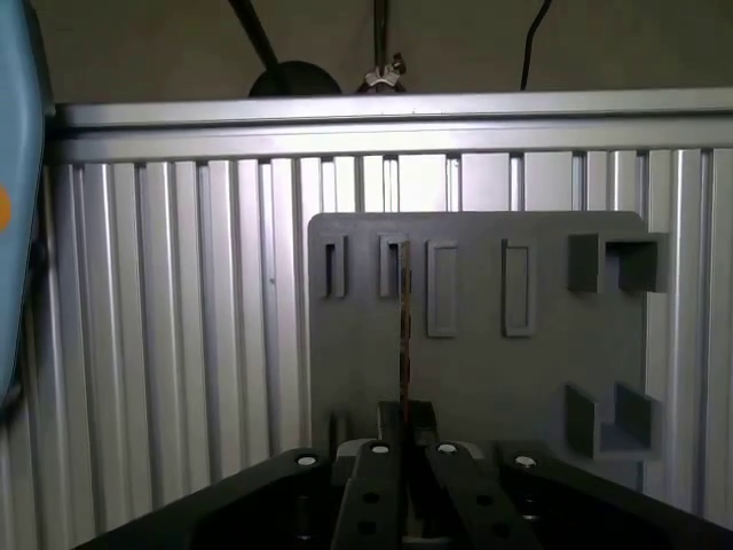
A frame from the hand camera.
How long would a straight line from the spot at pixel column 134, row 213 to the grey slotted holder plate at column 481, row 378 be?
0.243 m
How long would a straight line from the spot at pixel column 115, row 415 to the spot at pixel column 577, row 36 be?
1.174 m
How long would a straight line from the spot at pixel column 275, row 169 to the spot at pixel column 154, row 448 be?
0.199 m
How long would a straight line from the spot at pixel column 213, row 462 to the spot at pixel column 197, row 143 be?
0.206 m
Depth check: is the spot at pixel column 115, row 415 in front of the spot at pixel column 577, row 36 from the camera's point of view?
Yes
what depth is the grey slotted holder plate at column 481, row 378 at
0.282 m
